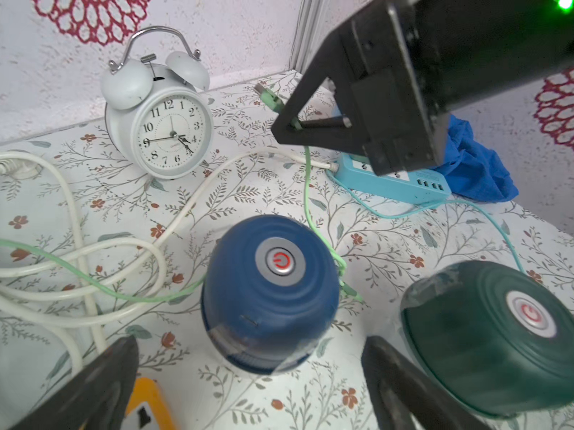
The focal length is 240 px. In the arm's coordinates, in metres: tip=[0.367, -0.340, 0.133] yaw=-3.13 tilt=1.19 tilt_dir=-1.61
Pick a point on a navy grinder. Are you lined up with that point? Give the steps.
Navy grinder: at (270, 294)
Spot straight below the gripper: (236, 392)
Gap right in the picture ~ 0.009 m
Gap up in the picture ~ 0.027 m
Picture right, in the arm's axes = (cos(yaw), sin(yaw)) = (cos(-3.13), sin(-3.13)) = (-1.000, -0.012)
Picture up, in the arm's axes = (-sin(yaw), cos(yaw)) = (0.012, -1.000)
Move = gap right * picture right + gap up * picture up = 0.009 * (-1.000, -0.012) + 0.027 * (0.012, -1.000) = (-0.009, -0.027) m
New position = tip + move = (0.367, -0.340) + (-0.009, -0.027) = (0.358, -0.367) m
Distance to move = sqrt((-0.009)**2 + (-0.027)**2) = 0.028 m
Lined up (within 0.02 m)? 0.028 >= 0.02, so no
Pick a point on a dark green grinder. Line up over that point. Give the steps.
Dark green grinder: at (495, 346)
Spot straight below the gripper: (236, 392)
Gap right in the picture ~ 0.137 m
Gap up in the picture ~ 0.010 m
Picture right, in the arm's axes = (cos(yaw), sin(yaw)) = (cos(-3.13), sin(-3.13)) = (-1.000, -0.012)
Picture up, in the arm's axes = (-sin(yaw), cos(yaw)) = (0.012, -1.000)
Move = gap right * picture right + gap up * picture up = 0.137 * (-1.000, -0.012) + 0.010 * (0.012, -1.000) = (-0.137, -0.012) m
New position = tip + move = (0.367, -0.340) + (-0.137, -0.012) = (0.230, -0.352) m
Distance to move = sqrt((-0.137)**2 + (-0.012)**2) = 0.138 m
Lined up before the move (within 0.02 m)? 0.138 >= 0.02, so no
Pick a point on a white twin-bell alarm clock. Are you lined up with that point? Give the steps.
White twin-bell alarm clock: at (159, 123)
Spot straight below the gripper: (236, 392)
Gap right in the picture ~ -0.093 m
Gap up in the picture ~ 0.197 m
Picture right, in the arm's axes = (cos(yaw), sin(yaw)) = (cos(-3.13), sin(-3.13)) = (-1.000, -0.012)
Picture up, in the arm's axes = (-sin(yaw), cos(yaw)) = (0.012, -1.000)
Move = gap right * picture right + gap up * picture up = -0.093 * (-1.000, -0.012) + 0.197 * (0.012, -1.000) = (0.095, -0.196) m
New position = tip + move = (0.367, -0.340) + (0.095, -0.196) = (0.462, -0.536) m
Distance to move = sqrt(0.095**2 + (-0.196)**2) = 0.218 m
Lined up (within 0.02 m)? 0.218 >= 0.02, so no
